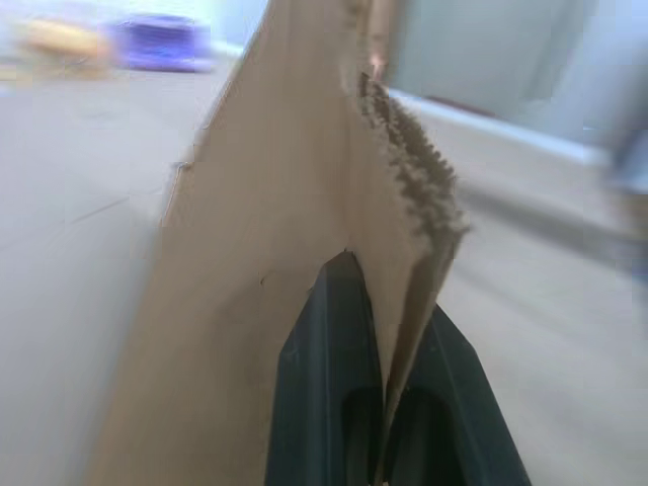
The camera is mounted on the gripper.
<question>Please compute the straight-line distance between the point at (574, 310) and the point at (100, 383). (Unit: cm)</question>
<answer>about 27.7 centimetres</answer>
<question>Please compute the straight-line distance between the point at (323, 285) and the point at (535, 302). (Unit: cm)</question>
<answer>about 23.7 centimetres</answer>
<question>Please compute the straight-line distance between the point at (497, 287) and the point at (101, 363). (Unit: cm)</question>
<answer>about 23.7 centimetres</answer>
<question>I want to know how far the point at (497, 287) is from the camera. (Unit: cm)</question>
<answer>about 27.0 centimetres</answer>
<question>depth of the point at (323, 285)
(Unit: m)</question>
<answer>about 0.074 metres</answer>
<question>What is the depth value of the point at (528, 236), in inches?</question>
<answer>about 13.5 inches</answer>
